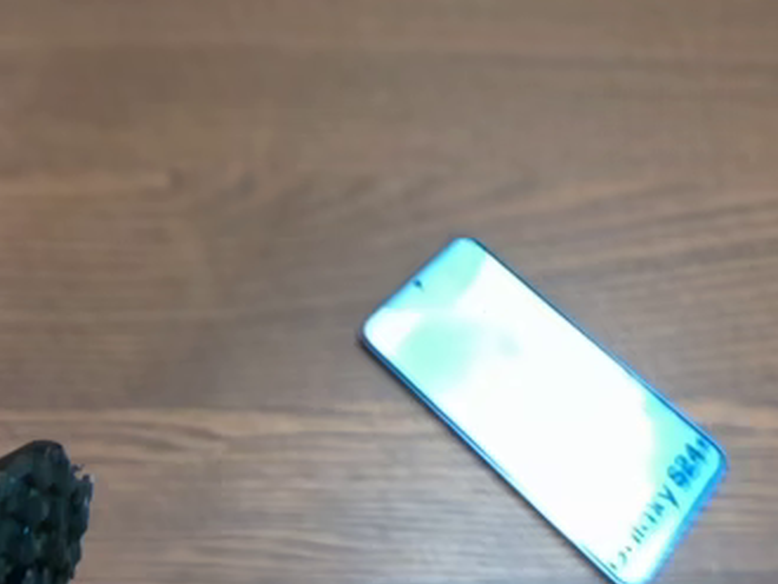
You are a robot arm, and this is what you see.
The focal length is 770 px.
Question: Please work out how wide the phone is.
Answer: 2.9 inches.

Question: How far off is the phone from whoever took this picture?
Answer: 12.9 inches.

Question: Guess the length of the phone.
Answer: 6.3 inches.

